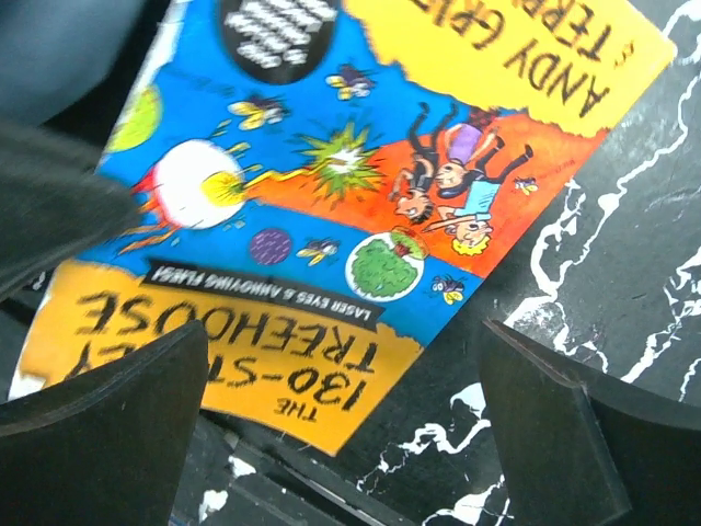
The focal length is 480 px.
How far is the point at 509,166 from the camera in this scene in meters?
0.157

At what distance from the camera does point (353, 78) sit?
5.20 inches

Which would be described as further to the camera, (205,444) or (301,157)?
(205,444)

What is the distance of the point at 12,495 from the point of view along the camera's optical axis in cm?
6.1

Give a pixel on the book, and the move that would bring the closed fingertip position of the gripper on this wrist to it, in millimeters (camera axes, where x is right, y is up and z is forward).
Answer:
(343, 185), offset (6, 44, 3)

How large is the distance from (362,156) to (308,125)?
0.020m

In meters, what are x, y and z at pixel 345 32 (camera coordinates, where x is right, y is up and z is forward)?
(-0.001, 0.061, 0.125)

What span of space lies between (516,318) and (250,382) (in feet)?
0.368

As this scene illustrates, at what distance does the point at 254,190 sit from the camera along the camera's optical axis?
0.144m

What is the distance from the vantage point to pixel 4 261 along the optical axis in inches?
4.50

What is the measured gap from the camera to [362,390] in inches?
7.77

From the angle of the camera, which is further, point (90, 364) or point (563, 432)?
point (90, 364)

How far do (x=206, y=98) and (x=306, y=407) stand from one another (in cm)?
12.9

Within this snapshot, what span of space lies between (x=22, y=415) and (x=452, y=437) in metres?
0.185

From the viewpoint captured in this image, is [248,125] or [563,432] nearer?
[563,432]

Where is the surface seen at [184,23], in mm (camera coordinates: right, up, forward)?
(-39, 56, 110)

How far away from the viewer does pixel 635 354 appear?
19.1 cm

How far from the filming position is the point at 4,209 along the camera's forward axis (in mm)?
108
